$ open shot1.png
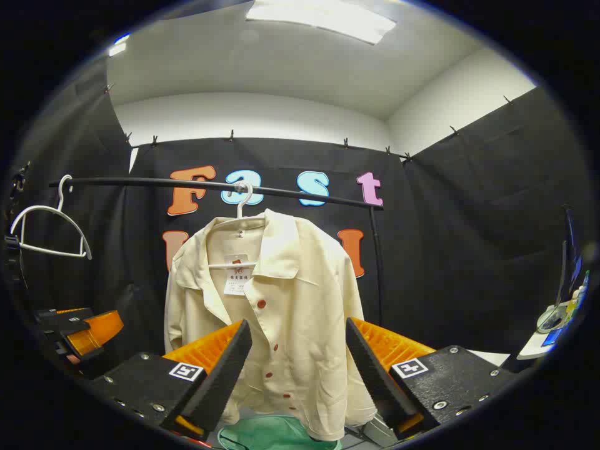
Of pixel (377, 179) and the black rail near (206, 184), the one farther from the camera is pixel (377, 179).
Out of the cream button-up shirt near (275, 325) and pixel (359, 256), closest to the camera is the cream button-up shirt near (275, 325).
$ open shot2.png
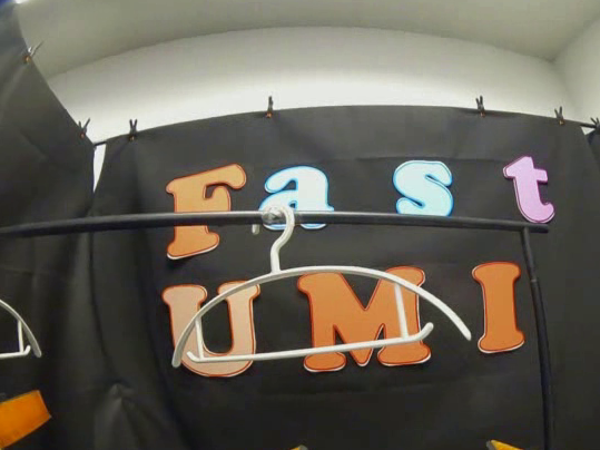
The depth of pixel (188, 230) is 1.2 m.
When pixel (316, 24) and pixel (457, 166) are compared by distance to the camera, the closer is pixel (457, 166).
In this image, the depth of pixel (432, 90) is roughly 2.2 m.
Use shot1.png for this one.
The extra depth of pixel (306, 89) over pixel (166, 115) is 0.6 m.
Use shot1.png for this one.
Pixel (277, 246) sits 0.4 m from the camera.
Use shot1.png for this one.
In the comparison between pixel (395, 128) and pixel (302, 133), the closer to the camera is pixel (302, 133).
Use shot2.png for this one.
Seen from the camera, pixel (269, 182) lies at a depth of 1.3 m.
